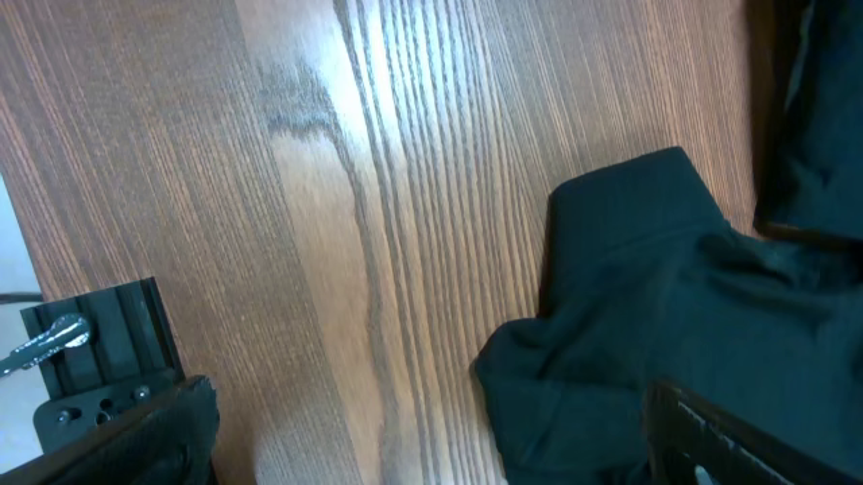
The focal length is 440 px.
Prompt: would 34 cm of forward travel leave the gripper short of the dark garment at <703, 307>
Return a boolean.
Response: False

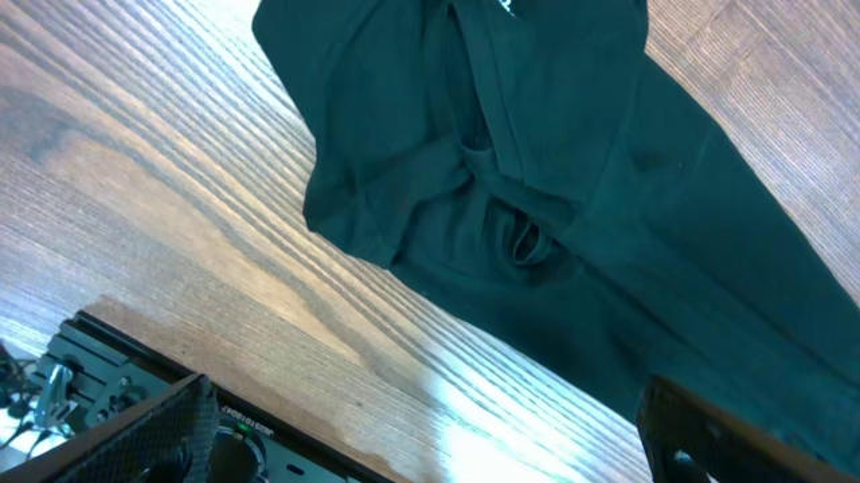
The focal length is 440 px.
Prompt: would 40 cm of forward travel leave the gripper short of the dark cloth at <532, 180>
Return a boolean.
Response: False

